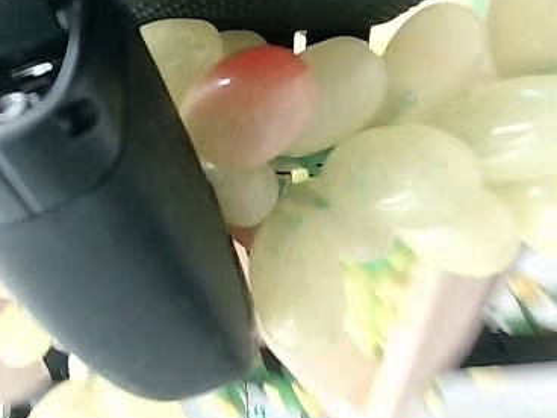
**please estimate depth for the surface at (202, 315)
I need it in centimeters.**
7.7 centimeters

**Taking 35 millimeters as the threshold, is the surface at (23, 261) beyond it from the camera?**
Yes

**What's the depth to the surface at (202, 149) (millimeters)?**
82 millimeters

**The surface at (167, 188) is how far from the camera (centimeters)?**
6.0 centimeters

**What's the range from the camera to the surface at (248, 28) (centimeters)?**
8.2 centimeters

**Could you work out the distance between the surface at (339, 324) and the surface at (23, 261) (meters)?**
0.067 meters

